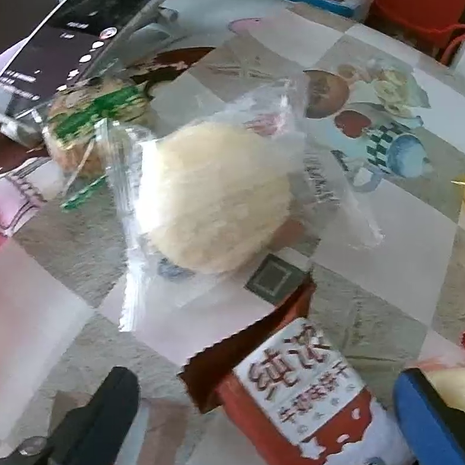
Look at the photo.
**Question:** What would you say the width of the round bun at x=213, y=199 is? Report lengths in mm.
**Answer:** 51mm

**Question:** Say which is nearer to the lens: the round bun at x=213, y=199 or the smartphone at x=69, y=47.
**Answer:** the round bun

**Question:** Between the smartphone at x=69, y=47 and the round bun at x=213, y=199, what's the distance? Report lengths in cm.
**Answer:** 15.9cm

